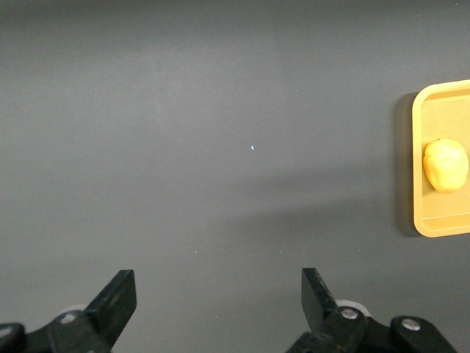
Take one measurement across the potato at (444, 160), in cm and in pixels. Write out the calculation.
Real size ≈ 9.1 cm
Opposite edges: (440, 139), (452, 192)
Apparent size = sqrt((452 - 440)^2 + (192 - 139)^2) = 54 px
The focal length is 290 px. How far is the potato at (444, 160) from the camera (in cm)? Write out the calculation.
Depth = focal length * real size / apparent size = 290 * 9.1 / 54 = 48.9 cm
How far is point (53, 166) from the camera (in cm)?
50.0
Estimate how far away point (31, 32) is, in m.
0.456
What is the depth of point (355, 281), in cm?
55.2
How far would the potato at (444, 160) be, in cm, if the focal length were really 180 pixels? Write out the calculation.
Depth = focal length * real size / apparent size = 180 * 9.1 / 54 = 30.3 cm
